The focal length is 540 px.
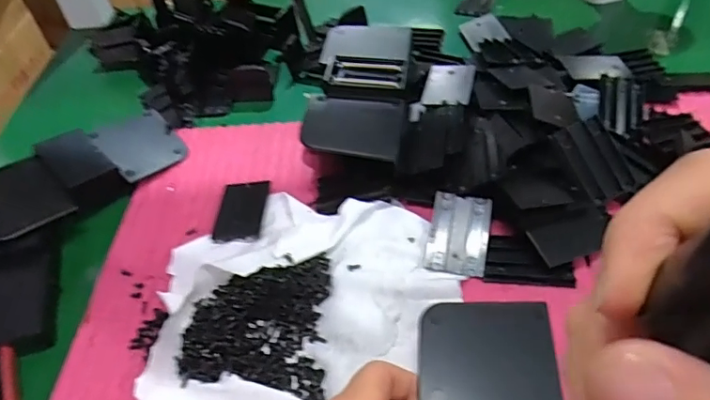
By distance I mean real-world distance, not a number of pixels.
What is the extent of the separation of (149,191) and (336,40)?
192 mm

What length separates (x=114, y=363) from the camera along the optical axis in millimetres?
317

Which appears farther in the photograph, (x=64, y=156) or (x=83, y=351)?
(x=64, y=156)

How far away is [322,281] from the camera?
33.5cm

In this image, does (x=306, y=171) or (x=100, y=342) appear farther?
(x=306, y=171)

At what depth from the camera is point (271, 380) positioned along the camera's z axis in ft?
0.97

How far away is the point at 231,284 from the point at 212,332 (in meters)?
0.04

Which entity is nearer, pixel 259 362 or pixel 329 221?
pixel 259 362

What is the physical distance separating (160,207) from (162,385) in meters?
0.15

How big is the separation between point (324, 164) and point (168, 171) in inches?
4.96

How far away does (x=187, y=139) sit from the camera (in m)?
0.46

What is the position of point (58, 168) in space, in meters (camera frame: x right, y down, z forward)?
(-0.220, -0.023, 0.399)

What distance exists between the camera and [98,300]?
0.35 m

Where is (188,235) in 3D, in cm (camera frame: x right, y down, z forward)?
(-11.9, 2.5, 38.1)

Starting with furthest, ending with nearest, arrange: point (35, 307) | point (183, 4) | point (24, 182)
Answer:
1. point (183, 4)
2. point (24, 182)
3. point (35, 307)

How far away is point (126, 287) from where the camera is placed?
0.35 m

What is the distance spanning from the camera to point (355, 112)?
0.39 meters

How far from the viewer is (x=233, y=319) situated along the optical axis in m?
0.32

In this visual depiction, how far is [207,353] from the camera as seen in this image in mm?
304

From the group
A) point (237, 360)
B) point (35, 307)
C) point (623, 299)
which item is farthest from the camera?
point (35, 307)

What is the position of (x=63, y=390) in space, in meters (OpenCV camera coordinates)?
(-0.169, 0.110, 0.311)

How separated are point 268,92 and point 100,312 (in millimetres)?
254

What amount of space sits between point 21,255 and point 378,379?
27.7 cm
